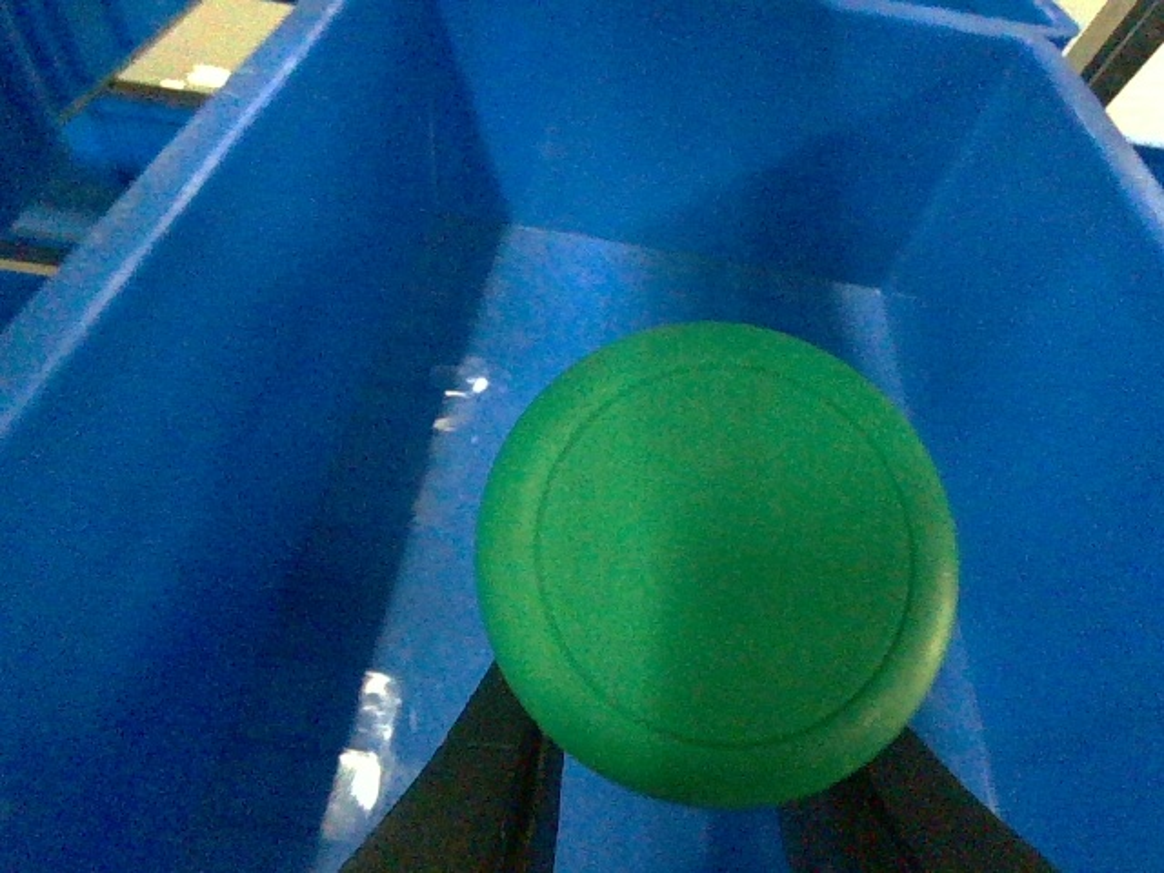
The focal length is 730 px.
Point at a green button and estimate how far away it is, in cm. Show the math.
Position in the image: (715, 561)
Endpoints: (477, 552), (959, 578)
Span in pixels = √((959 - 477)² + (578 - 552)²) = 483 px
True span ≈ 4.3 cm
Distance = focal length · true span / span in pixels = 730 · 4.3 / 483 = 6.5 cm
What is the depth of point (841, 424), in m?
0.067
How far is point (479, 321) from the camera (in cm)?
42.8
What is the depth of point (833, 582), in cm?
6.4
